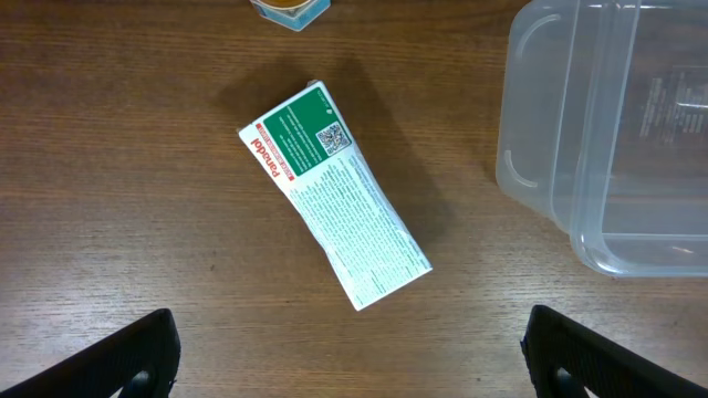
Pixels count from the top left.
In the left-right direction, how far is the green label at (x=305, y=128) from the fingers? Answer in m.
left: 0.025
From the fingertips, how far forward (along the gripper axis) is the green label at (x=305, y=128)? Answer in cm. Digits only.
11.2
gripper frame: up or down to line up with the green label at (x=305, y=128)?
up
